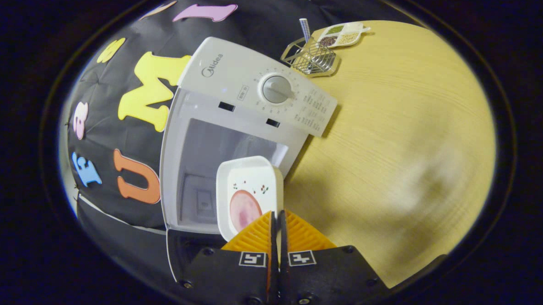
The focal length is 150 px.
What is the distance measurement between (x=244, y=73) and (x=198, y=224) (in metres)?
0.402

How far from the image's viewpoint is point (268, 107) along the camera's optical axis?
182mm

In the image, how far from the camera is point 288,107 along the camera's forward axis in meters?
0.193

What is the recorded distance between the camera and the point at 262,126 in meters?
0.231

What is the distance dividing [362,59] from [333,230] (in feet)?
1.196

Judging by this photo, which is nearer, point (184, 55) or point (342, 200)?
point (342, 200)

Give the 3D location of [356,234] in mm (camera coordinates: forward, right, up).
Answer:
(149, 118, -129)

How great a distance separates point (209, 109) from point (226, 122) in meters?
0.033

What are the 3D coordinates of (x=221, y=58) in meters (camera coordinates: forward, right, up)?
(0.129, -0.057, 0.122)

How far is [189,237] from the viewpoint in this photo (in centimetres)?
25.6

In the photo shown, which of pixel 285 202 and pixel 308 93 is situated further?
pixel 285 202

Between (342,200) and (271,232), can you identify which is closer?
(271,232)

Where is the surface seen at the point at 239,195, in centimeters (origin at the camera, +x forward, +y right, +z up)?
(21.7, -5.1, -7.6)

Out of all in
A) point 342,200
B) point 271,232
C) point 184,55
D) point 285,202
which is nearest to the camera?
point 271,232

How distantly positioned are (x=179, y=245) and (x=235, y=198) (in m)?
0.212

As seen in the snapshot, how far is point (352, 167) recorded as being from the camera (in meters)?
0.194

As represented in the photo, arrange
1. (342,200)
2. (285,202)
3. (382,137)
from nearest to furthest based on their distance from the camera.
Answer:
(382,137)
(342,200)
(285,202)

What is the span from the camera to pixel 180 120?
17.0 cm

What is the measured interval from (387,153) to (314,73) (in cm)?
26.4

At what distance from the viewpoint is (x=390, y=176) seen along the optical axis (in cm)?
13.9

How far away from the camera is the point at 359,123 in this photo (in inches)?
7.80

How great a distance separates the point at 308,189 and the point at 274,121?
0.497ft

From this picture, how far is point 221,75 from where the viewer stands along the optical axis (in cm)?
14.0
